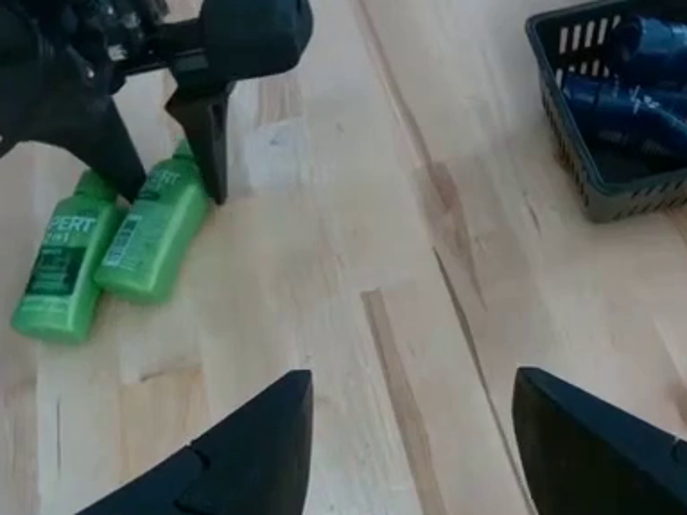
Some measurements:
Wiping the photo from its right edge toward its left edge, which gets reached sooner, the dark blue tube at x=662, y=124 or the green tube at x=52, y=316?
The dark blue tube
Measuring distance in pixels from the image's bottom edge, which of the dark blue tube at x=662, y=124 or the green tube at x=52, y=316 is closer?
The green tube
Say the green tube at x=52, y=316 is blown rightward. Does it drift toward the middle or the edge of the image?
The middle
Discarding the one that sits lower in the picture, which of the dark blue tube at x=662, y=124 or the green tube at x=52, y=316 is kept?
The dark blue tube
